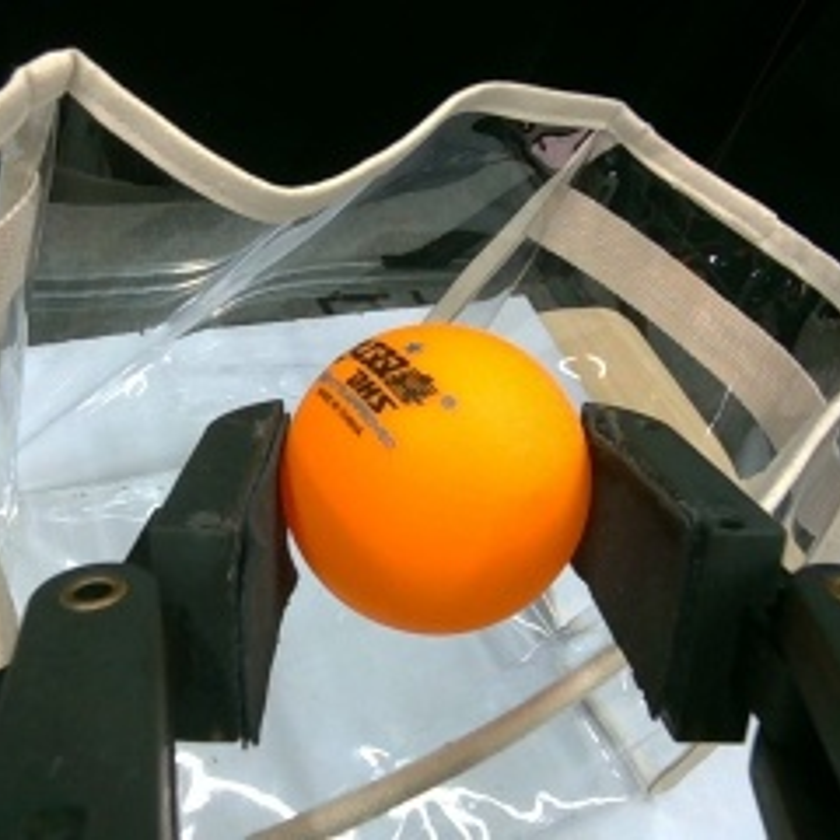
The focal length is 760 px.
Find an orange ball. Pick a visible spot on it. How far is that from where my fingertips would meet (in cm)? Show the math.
Where the fingertips would meet: at (430, 463), depth ≈ 11.2 cm
Orange ball: at (435, 474), depth ≈ 6.9 cm
Ahead = object depth - fingertip depth = 6.9 - 11.2 = -4.3 cm
Right of the fingertips ≈ -0.3 cm
Down from the fingertips ≈ -0.2 cm
Straight-line distance = √(ahead² + right² + down²) = √((-4.3)² + (-0.3)² + (-0.2)²) = 4.3 cm
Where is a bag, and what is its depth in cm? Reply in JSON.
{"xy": [687, 309], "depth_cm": 30.6}
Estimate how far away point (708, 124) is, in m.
1.245
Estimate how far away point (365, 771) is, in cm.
29.7
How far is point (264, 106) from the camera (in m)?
1.102
